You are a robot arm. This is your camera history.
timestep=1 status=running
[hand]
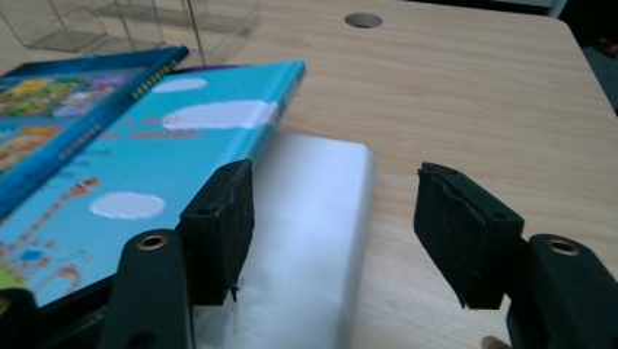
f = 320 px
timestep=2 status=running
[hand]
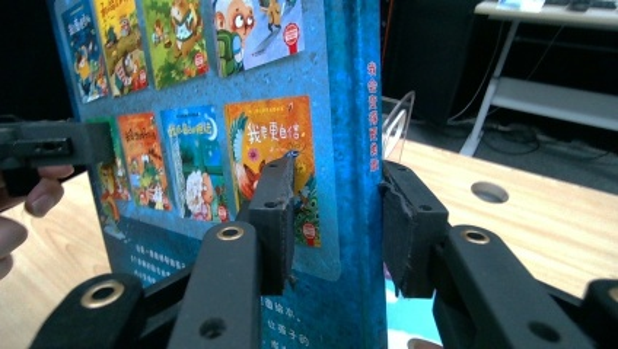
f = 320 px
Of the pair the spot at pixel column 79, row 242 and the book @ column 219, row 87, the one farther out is the spot at pixel column 79, row 242.
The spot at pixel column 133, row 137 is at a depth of 188 mm.
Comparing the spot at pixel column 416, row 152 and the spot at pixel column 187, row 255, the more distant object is the spot at pixel column 416, row 152.
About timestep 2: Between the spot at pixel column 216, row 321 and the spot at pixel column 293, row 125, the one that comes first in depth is the spot at pixel column 216, row 321.
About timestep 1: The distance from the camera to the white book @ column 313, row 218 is 161 mm.
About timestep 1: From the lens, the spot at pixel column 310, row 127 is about 267 mm away.
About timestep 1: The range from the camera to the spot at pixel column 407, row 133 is 262 mm.
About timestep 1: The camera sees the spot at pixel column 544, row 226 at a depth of 201 mm.
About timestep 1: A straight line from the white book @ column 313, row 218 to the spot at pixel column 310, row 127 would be 124 mm long.
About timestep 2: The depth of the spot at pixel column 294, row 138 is 98 mm.
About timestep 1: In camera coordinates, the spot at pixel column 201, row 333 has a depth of 124 mm.
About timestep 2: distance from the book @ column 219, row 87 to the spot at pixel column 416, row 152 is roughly 475 mm
